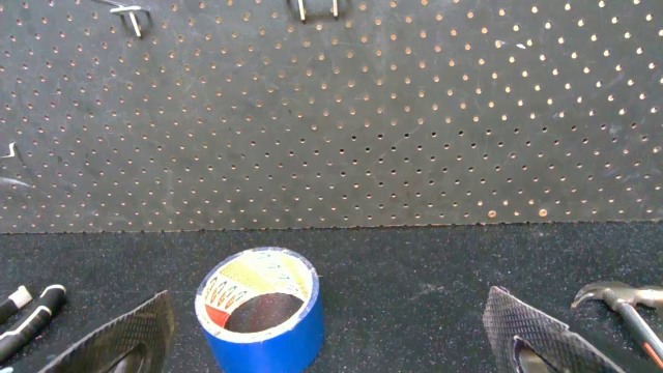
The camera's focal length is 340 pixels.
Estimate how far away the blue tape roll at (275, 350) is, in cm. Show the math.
Actual span ≈ 8.7 cm
Edge pixels: (196, 311), (321, 309)
Apparent span = sqrt((321 - 196)^2 + (311 - 309)^2) = 125 px
Depth = focal length * actual span / apparent span = 340 * 8.7 / 125 = 23.7 cm
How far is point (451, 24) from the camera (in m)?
0.282
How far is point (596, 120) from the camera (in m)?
0.303
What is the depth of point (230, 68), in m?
0.319
